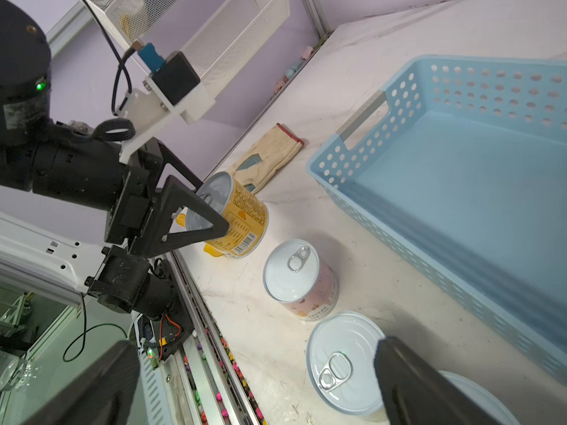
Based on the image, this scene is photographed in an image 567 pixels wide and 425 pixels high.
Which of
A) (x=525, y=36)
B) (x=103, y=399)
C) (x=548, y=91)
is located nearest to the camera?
(x=103, y=399)

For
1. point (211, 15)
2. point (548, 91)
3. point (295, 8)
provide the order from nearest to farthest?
point (548, 91) < point (211, 15) < point (295, 8)

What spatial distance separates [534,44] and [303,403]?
52.1 centimetres

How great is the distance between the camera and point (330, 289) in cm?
31.3

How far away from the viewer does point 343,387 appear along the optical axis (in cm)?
22.3

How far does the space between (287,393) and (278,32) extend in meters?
0.795

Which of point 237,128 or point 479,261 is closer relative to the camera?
point 479,261

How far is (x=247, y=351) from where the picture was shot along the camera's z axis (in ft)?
1.141

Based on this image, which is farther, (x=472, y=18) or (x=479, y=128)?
(x=472, y=18)

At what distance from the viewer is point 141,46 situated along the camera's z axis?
0.594 feet

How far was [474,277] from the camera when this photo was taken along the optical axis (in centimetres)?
27.4

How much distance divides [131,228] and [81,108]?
51.5 cm

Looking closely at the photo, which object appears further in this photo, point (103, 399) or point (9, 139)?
point (9, 139)

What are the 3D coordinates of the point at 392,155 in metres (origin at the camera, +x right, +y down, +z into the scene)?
(0.159, -0.080, 0.399)

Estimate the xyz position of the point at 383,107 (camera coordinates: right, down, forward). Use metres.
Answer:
(0.159, -0.159, 0.432)

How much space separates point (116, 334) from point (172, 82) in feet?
1.712

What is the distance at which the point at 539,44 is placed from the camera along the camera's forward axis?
1.243 ft

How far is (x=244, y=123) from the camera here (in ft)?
2.508

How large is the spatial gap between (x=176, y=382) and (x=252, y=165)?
0.396m

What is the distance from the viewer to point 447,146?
0.363m

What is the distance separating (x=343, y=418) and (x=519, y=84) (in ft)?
1.192

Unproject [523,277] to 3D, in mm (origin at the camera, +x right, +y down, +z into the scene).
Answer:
(212, 54, 257)

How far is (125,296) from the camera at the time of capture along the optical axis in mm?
376
